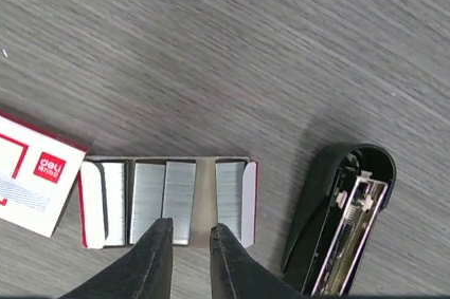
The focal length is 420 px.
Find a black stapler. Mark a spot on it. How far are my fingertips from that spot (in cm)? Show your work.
Where the fingertips would meet: pixel (189, 230), depth ≈ 14.9 cm
Black stapler: pixel (349, 181), depth ≈ 15.7 cm
Forward = object depth - fingertip depth = 15.7 - 14.9 = 0.8 cm
Right of the fingertips ≈ 6.1 cm
Down from the fingertips ≈ -1.8 cm
Total distance = sqrt(forward^2 + right^2 + down^2) = sqrt(0.8^2 + 6.1^2 + (-1.8)^2) = 6.4 cm
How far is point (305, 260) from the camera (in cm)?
17.4
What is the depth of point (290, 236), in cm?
18.7
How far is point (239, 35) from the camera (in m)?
0.166
